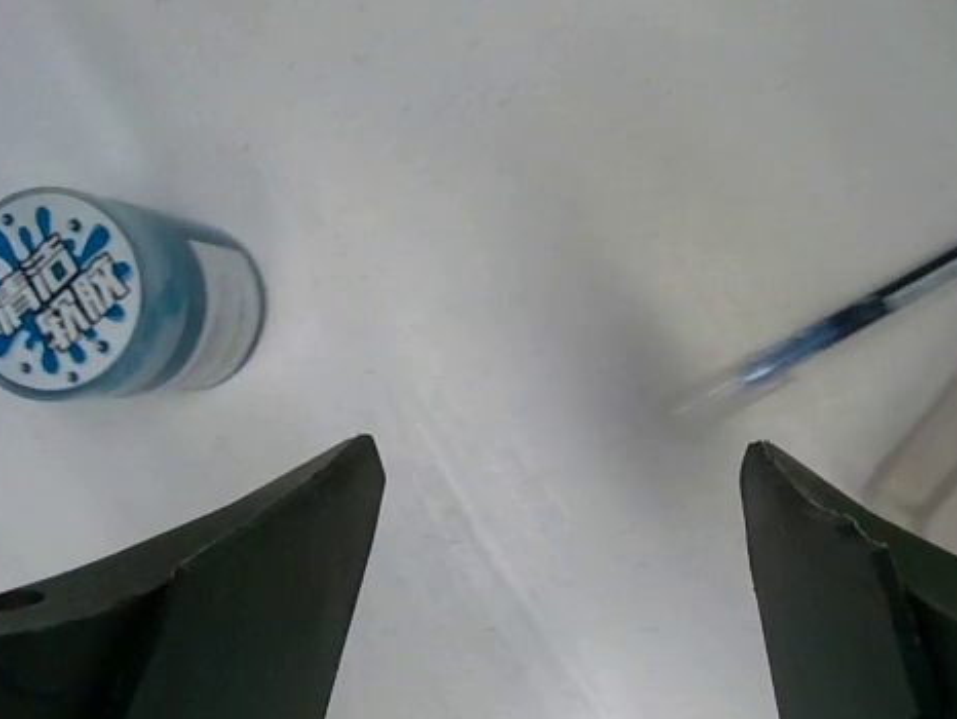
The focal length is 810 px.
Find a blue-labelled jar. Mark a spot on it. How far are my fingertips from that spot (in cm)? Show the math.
Where the fingertips would meet: pixel (560, 459), depth ≈ 14.9 cm
Blue-labelled jar: pixel (89, 294), depth ≈ 23.5 cm
Forward = object depth - fingertip depth = 23.5 - 14.9 = 8.6 cm
Right of the fingertips ≈ -14.3 cm
Down from the fingertips ≈ -3.9 cm
Straight-line distance = sqrt(forward^2 + right^2 + down^2) = sqrt(8.6^2 + (-14.3)^2 + (-3.9)^2) = 17.1 cm
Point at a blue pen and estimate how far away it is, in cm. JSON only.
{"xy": [764, 368], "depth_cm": 28.6}
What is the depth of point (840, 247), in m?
0.283
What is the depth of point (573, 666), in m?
0.296
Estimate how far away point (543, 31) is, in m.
0.290
